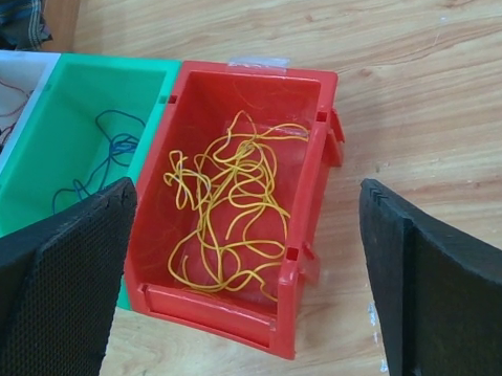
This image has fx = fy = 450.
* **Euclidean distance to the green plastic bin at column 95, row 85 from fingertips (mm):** 289
